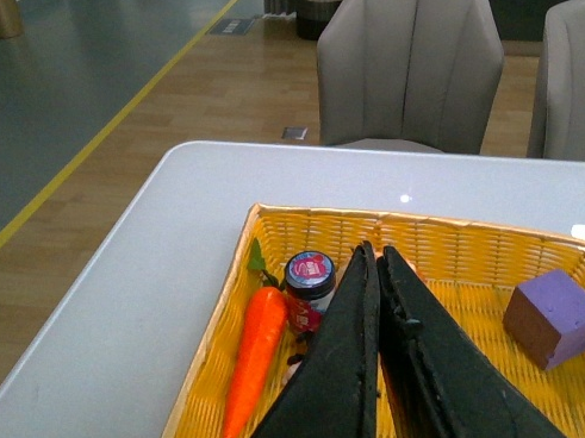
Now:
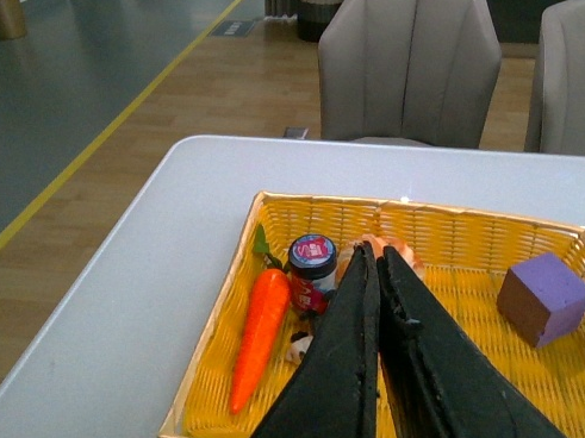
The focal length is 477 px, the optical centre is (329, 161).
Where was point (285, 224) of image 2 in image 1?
[281, 237]
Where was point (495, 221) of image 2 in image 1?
[500, 235]
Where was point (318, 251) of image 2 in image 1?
[316, 270]
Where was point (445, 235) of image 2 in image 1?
[448, 248]
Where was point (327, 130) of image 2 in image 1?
[325, 132]
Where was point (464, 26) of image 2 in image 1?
[466, 27]
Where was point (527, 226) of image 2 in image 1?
[534, 240]
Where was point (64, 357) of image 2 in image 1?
[51, 381]
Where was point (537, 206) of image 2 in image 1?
[543, 215]
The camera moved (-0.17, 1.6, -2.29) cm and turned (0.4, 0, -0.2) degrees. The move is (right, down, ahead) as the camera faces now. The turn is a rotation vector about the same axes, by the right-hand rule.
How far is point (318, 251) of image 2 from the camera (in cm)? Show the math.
Same point in image 1: (316, 270)
Lens distortion: small
With the camera's turn undone = (316, 270) rotated by (-0.4, 0, 0.2) degrees = (316, 273)
Parallax in y = 273 - 251 = 22 px
Pixels from centre = 273 - 161 = 112 px
Depth = (focal length * move down - pixels from centre * move ahead) / parallax = (477 * 1.6 - 112 * (-2.29)) / 22 = (763.2 - (-256.48)) / 22 = 1019.68 / 22 = 46.3 cm
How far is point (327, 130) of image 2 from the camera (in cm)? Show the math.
Same point in image 1: (325, 132)
Lens distortion: small
With the camera's turn undone = (325, 132) rotated by (-0.4, 0, 0.2) degrees = (325, 135)
Parallax in y = 135 - 130 = 5 px, too small to triangulate
Estimated depth: about 119.7 cm
